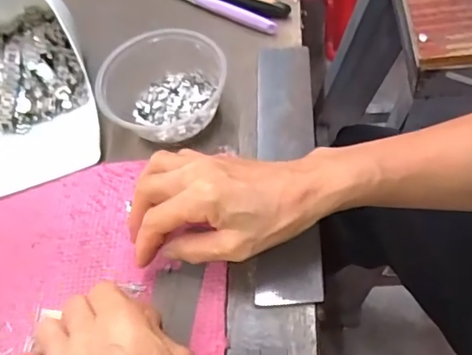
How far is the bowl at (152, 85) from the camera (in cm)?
43.6
